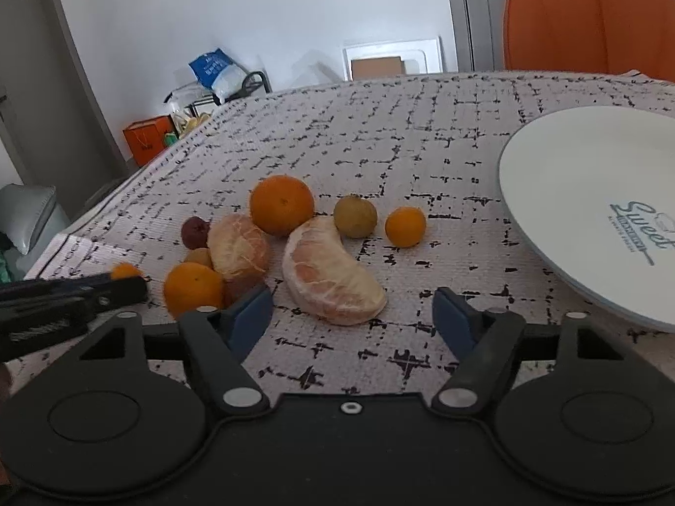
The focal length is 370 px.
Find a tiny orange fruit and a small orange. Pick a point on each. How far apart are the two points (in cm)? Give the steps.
Tiny orange fruit: at (192, 284), depth ~ 18.3 cm
Small orange: at (282, 200), depth ~ 23.5 cm
Difference across the image ~ 6.2 cm
Depth difference = 23.5 - 18.3 = 5.2 cm
Total distance = sqrt(difference across the image**2 + depth difference**2) = sqrt(6.2**2 + 5.2**2) = 8.1 cm
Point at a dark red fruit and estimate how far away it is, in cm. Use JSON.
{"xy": [194, 231], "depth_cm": 25.4}
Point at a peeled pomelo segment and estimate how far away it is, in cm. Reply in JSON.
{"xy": [328, 282], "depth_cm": 18.7}
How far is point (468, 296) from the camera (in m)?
0.178
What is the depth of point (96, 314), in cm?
15.6
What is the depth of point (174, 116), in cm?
197.7
